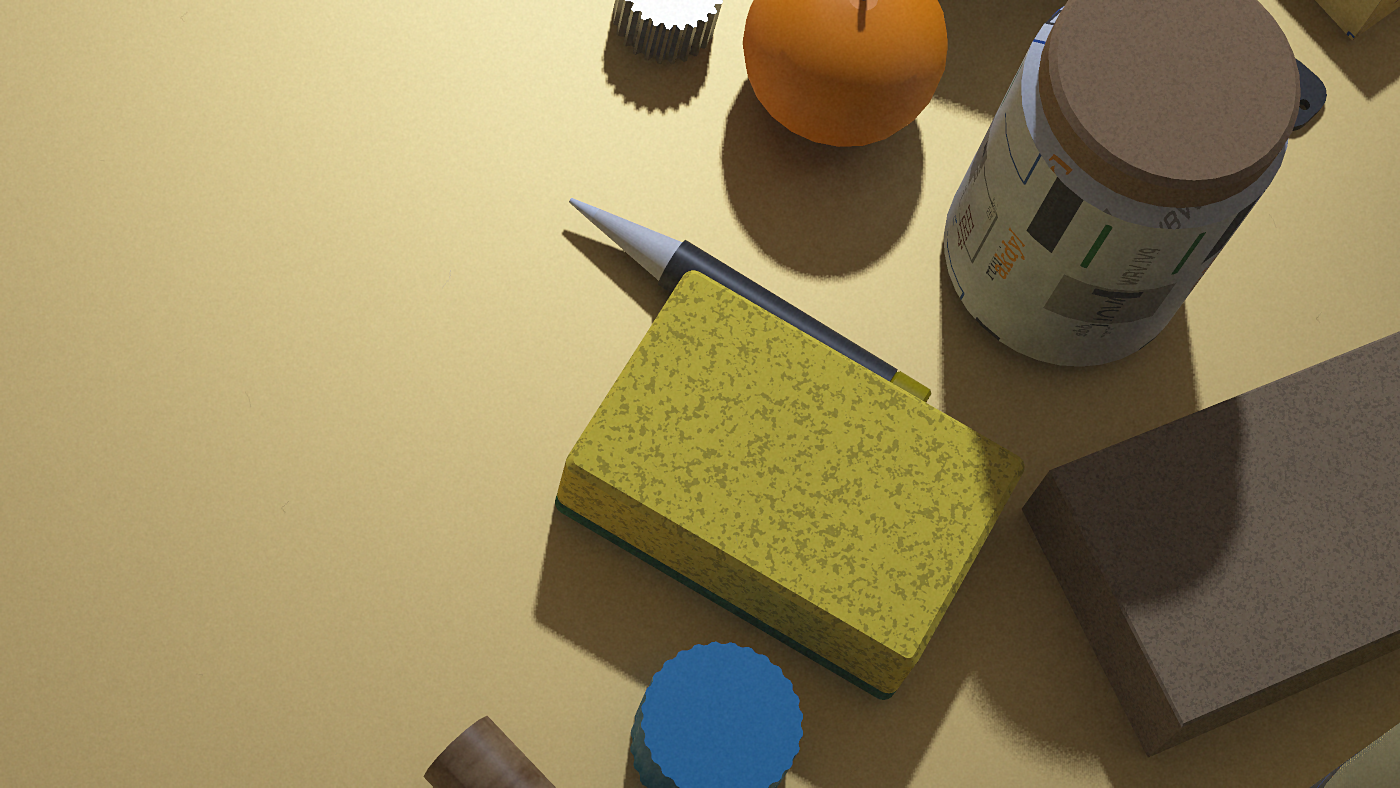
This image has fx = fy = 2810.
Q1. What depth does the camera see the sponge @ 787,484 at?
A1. 31.6 inches.

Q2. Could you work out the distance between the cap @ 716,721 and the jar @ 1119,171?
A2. 7.4 inches.

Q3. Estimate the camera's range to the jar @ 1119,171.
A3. 29.8 inches.

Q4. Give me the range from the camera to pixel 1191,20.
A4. 30.6 inches.

